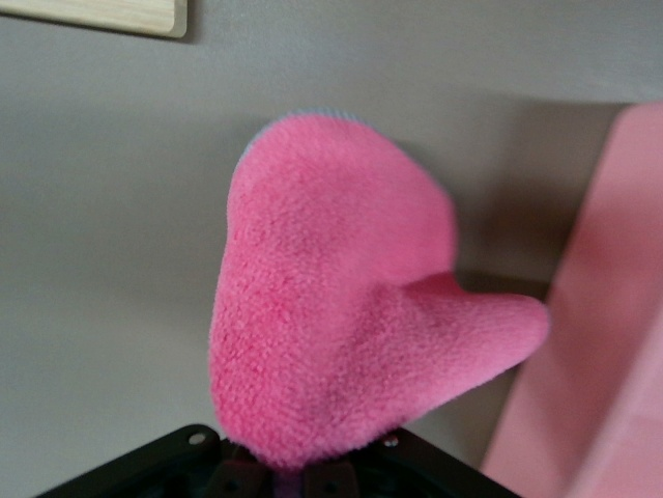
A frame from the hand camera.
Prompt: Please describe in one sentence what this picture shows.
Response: A black gripper is at the bottom edge of the view with a fuzzy pink, mitten-like fabric item in front of it, above a plain grey surface with a pink object at the right and the corner of a pale, wood-like object at the upper left.

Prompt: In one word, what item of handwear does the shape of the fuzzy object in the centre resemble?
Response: Mitten

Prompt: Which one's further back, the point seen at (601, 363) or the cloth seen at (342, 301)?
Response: point seen at (601, 363)

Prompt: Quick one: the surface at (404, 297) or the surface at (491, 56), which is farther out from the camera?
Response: surface at (491, 56)

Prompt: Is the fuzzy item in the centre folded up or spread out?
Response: It is spread out.

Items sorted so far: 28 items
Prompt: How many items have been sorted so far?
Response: 28 items

